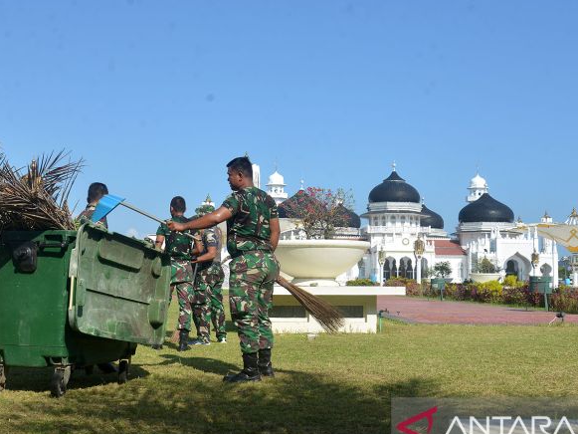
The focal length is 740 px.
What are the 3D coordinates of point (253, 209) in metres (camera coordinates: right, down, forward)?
(-0.26, -0.05, 5.37)

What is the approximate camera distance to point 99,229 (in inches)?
187

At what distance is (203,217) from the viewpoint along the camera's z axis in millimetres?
5072

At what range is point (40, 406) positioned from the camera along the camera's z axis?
4414mm

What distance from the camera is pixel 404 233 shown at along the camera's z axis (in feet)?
261

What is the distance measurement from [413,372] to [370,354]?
1428 mm

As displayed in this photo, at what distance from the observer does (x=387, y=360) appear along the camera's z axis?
21.7 ft

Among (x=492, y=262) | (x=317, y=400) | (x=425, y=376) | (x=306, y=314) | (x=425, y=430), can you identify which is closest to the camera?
(x=425, y=430)

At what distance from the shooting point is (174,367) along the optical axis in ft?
20.1

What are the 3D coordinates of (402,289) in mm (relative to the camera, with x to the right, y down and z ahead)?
(1588, 1010, 10368)

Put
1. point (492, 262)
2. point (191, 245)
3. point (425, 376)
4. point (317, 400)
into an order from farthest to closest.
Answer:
point (492, 262) > point (191, 245) > point (425, 376) > point (317, 400)

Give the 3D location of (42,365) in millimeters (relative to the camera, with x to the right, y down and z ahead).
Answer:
(-1585, 956, 4730)

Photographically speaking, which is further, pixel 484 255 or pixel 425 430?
pixel 484 255

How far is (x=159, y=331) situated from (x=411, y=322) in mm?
7582

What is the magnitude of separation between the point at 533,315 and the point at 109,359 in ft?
42.2

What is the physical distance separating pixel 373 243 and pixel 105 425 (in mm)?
74541

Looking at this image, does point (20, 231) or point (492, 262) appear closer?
point (20, 231)

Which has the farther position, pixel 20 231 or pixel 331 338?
pixel 331 338

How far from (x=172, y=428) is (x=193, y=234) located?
4343 mm

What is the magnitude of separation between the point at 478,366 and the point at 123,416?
126 inches

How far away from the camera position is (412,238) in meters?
78.6

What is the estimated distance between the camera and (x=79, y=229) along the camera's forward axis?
460 centimetres

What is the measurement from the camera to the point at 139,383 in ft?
17.5
